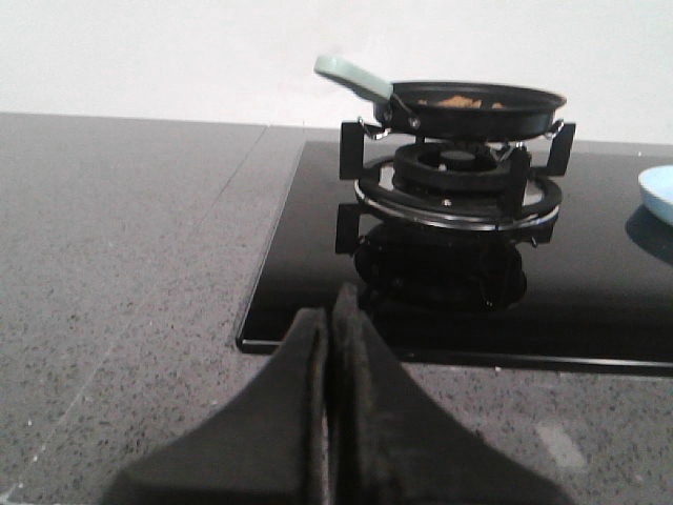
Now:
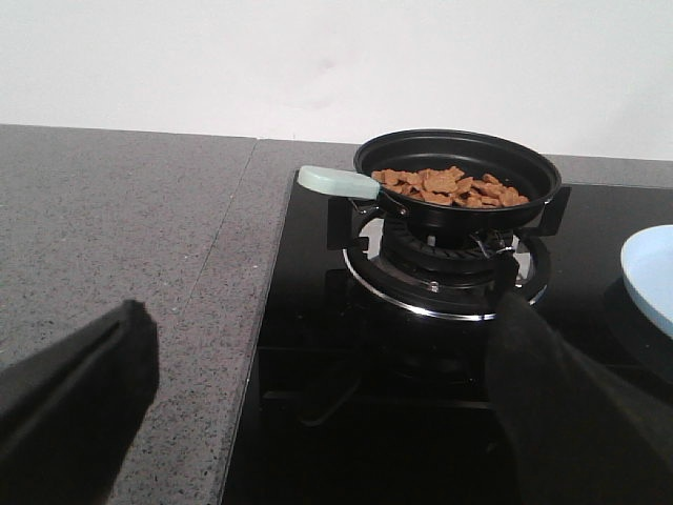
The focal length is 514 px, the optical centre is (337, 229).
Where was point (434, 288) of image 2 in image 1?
[448, 203]
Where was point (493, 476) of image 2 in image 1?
[518, 327]
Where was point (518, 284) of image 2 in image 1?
[530, 205]
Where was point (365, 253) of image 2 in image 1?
[377, 184]
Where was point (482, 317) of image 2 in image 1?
[496, 226]
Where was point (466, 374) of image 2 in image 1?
[484, 263]
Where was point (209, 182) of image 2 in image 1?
[222, 149]
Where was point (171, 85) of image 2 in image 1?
[187, 72]
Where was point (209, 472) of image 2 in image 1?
[226, 325]
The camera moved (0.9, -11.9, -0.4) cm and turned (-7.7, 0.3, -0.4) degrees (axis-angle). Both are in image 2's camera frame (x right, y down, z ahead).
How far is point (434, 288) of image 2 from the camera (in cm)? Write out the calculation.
Match in image 1: (448, 203)
Lens distortion: small
Without the rotation = (448, 203) rotated by (7.7, -0.3, 0.4) degrees = (447, 134)
Parallax in y = 134 - 288 = -154 px
Pixels from centre = 134 - 229 = -95 px
Depth = (focal length * move down - pixels from centre * move ahead) / parallax = (514 * (-11.9) - (-95) * (-0.4)) / (-154) = (-6116.6 - 38) / (-154) = -6154.6 / (-154) = 40.0 cm
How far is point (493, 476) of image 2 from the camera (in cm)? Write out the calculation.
Match in image 1: (518, 327)
Lens distortion: small
Without the rotation = (518, 327) rotated by (7.7, -0.3, 0.4) degrees = (512, 258)
Parallax in y = 258 - 476 = -218 px
Pixels from centre = 258 - 229 = 29 px
Depth = (focal length * move down - pixels from centre * move ahead) / parallax = (514 * (-11.9) - 29 * (-0.4)) / (-218) = (-6116.6 - (-11.6)) / (-218) = -6105 / (-218) = 28.0 cm
